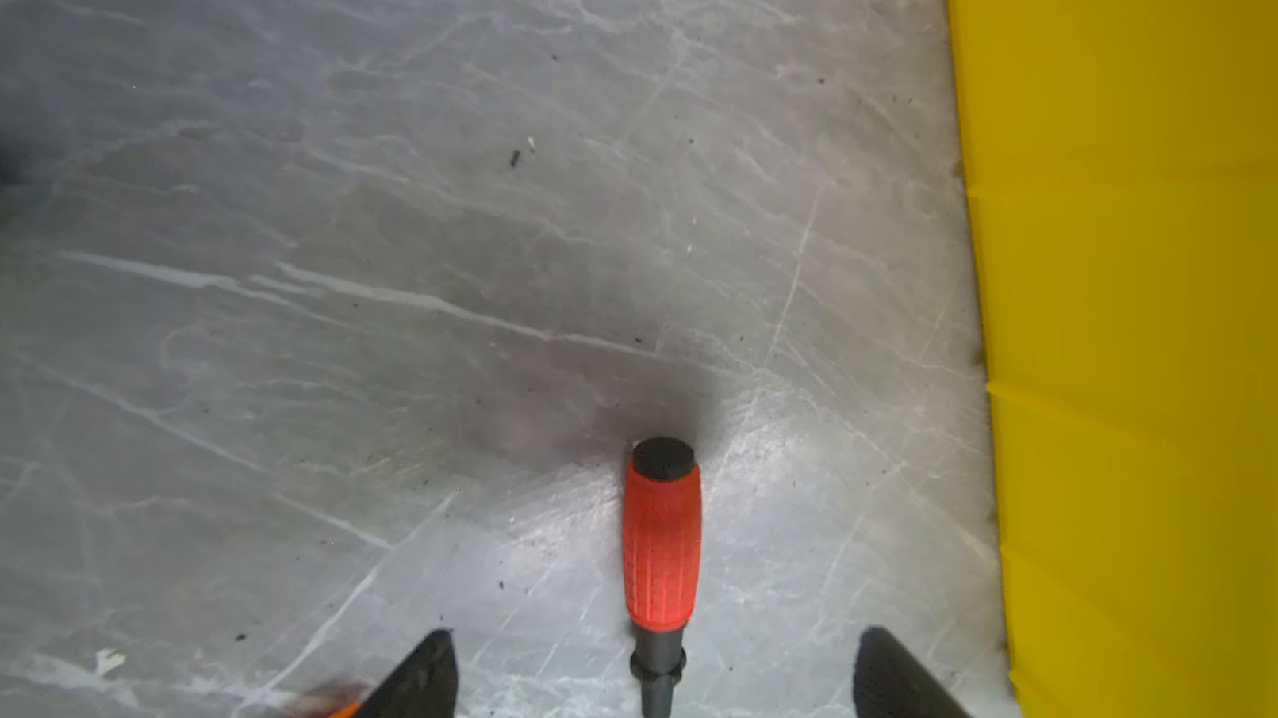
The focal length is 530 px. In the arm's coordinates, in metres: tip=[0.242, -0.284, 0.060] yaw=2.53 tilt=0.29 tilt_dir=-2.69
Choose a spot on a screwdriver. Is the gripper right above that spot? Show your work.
Screwdriver: pixel (662, 541)
Where the gripper would land: (642, 564)
Gap right in the image ≈ 0.005 m
Gap up in the image ≈ 0.006 m
Image right, in the arm's axes = (cos(yaw), sin(yaw)) = (cos(2.53), sin(2.53)) = (-0.819, 0.574)
Image up, in the arm's axes = (-sin(yaw), cos(yaw)) = (-0.574, -0.819)
Move = gap right · image right + gap up · image up = 0.005 · (-0.819, 0.574) + 0.006 · (-0.574, -0.819) = (-0.008, -0.002) m
Goal = tip + move = (0.242, -0.284) + (-0.008, -0.002) = (0.234, -0.286) m
Distance to move = √((-0.008)² + (-0.002)²) = 0.008 m
Lined up (within 0.02 m)? 0.008 < 0.02, so yes
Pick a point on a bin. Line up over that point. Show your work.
Bin: pixel (1153, 303)
Where the gripper would land: (642, 564)
Gap right in the image ≈ 0.090 m
Gap up in the image ≈ 0.058 m
Image right, in the arm's axes = (cos(yaw), sin(yaw)) = (cos(2.53), sin(2.53)) = (-0.819, 0.574)
Image up, in the arm's axes = (-sin(yaw), cos(yaw)) = (-0.574, -0.819)
Move = gap right · image right + gap up · image up = 0.090 · (-0.819, 0.574) + 0.058 · (-0.574, -0.819) = (-0.107, 0.004) m
Goal = tip + move = (0.242, -0.284) + (-0.107, 0.004) = (0.135, -0.280) m
Distance to move = √((-0.107)² + 0.004²) = 0.107 m
Lined up before the move (within 0.02 m)? 0.107 ≥ 0.02, so no
